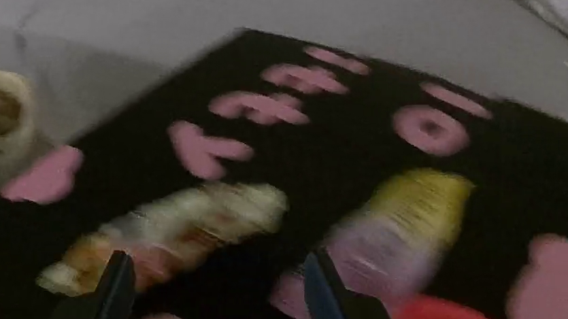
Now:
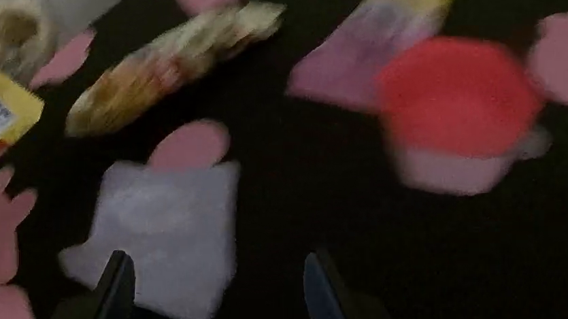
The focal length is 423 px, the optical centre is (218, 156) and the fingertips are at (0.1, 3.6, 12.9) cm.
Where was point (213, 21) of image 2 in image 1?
[208, 203]
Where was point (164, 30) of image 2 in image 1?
[155, 196]
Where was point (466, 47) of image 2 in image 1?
[455, 312]
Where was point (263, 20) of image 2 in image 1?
[260, 211]
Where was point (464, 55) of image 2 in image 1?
out of view
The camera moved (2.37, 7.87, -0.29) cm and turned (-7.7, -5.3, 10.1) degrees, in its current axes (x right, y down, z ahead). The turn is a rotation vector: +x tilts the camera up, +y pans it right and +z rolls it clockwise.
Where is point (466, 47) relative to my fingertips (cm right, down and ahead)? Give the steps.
Match in image 1: (455, 312)
Lens distortion: too large to triangulate
Depth ≈ 16.5 cm
Right of the camera ≈ 11.4 cm
Down from the camera ≈ -5.0 cm
From the fingertips = (right, down, depth) - fingertips = (11.4, -5.0, 16.5) - (0.1, 3.6, 12.9) = (11.3, -8.6, 3.6) cm
Between the fingers? no
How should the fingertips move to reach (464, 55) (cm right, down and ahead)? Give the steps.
Match in image 1: out of view, so can't triangulate
Depth ≈ 16.4 cm
Right of the camera ≈ 11.1 cm
Down from the camera ≈ -4.6 cm
From the fingertips = (right, down, depth) - fingertips = (11.1, -4.6, 16.4) - (0.1, 3.6, 12.9) = (11.0, -8.2, 3.5) cm
Between the fingers? no
